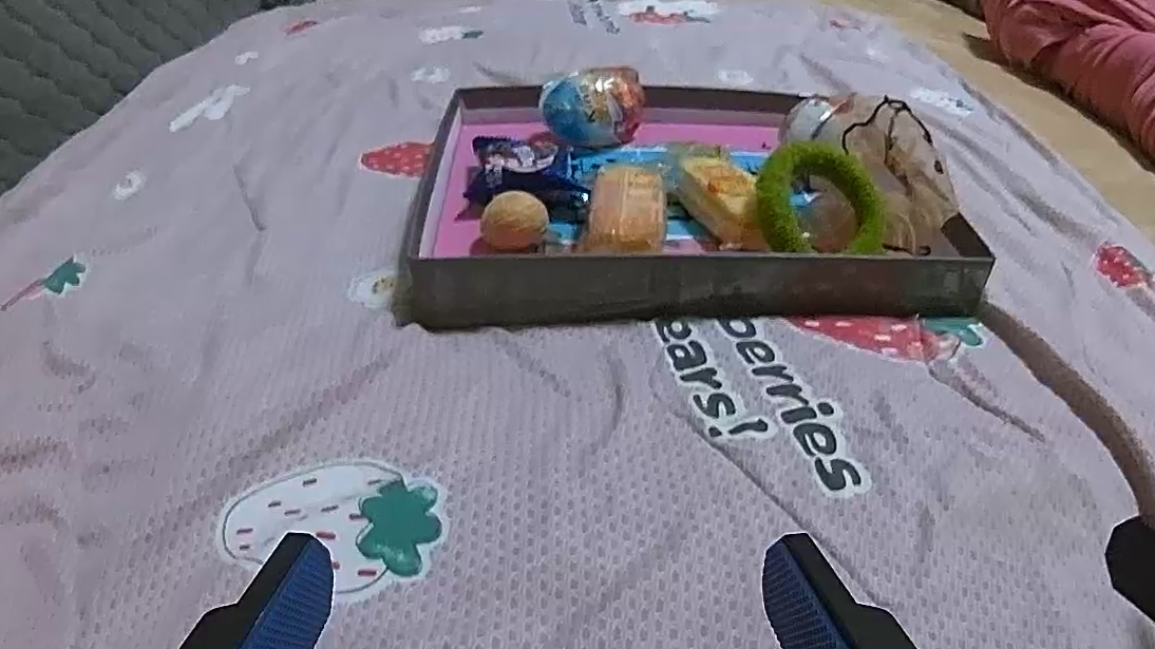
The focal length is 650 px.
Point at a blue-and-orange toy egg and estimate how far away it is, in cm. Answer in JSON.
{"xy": [591, 103], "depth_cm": 39.9}
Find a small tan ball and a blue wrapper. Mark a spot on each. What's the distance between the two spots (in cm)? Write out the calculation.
Small tan ball: pixel (514, 220), depth ≈ 31.8 cm
Blue wrapper: pixel (517, 161), depth ≈ 35.7 cm
Gap across the image ≈ 4.3 cm
Depth gap = 35.7 - 31.8 = 3.9 cm
Straight-line distance = sqrt(gap across the image^2 + depth gap^2) = sqrt(4.3^2 + 3.9^2) = 5.8 cm
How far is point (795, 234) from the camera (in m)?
0.293
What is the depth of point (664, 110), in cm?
45.7
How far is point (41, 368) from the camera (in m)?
0.247
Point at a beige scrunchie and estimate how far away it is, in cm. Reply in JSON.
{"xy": [908, 156], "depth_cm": 32.4}
